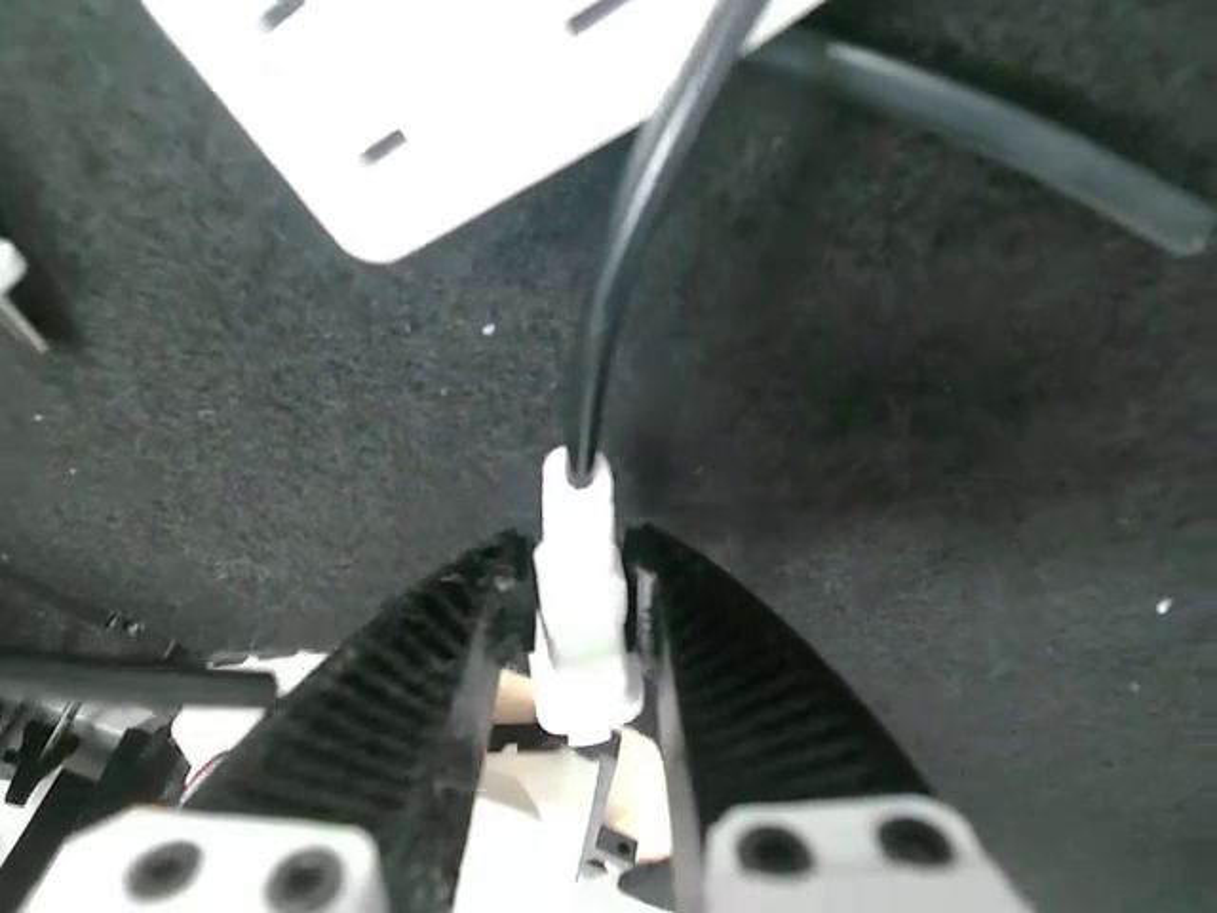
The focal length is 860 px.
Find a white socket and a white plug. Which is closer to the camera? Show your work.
White socket: pixel (478, 94), depth ≈ 7.0 cm
White plug: pixel (579, 657), depth ≈ 12.2 cm
Comparison: 7.0 < 12.2
Closer: white socket
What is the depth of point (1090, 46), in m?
0.079
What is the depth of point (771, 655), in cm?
10.0
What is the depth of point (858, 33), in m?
0.082
